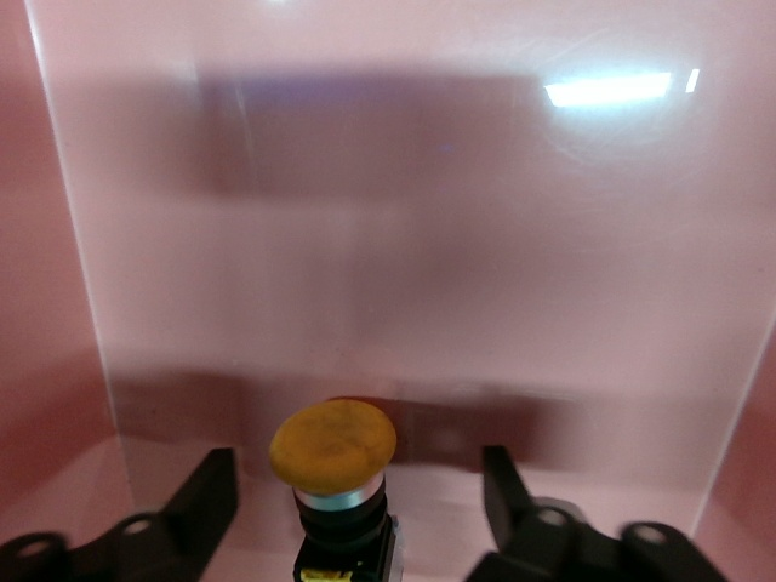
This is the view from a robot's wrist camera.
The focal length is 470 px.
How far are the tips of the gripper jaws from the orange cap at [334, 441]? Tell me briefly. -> The gap from the gripper tips to the orange cap at [334, 441] is around 0.023 m.
